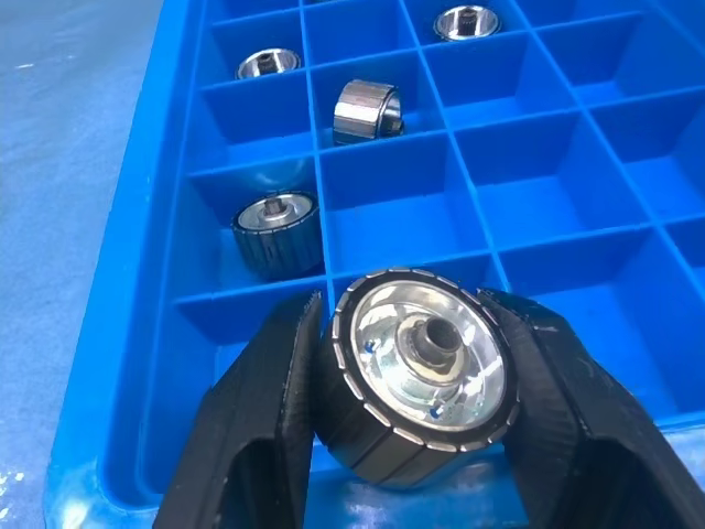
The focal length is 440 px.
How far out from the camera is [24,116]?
0.283 m

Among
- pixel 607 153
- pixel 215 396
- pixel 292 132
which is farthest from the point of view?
pixel 292 132

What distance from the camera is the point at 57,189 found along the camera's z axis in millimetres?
234

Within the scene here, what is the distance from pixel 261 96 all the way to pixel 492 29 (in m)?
0.120

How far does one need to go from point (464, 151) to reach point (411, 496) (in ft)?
0.421

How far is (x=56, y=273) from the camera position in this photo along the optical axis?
0.198 metres

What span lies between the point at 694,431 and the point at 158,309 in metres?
0.133

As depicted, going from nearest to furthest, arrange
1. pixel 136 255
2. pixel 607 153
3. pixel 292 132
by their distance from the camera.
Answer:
1. pixel 136 255
2. pixel 607 153
3. pixel 292 132

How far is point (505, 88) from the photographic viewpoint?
0.206 m

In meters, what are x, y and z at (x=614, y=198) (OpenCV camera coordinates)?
(0.090, -0.024, 0.147)

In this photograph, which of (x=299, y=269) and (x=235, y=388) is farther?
(x=299, y=269)

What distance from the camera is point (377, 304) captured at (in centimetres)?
8.5

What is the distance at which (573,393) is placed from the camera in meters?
0.063

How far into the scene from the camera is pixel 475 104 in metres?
0.211

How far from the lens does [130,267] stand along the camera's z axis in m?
0.116

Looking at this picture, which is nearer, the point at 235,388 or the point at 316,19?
the point at 235,388

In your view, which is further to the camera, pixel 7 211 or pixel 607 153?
pixel 7 211

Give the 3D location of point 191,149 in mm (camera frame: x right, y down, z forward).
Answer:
(-65, -48, 174)

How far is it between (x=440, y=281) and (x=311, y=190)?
98 mm

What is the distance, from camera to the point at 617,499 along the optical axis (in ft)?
0.197

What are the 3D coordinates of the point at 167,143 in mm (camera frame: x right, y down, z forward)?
(-66, -45, 155)

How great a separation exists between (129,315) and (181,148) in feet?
0.272

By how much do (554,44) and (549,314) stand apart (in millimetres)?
166
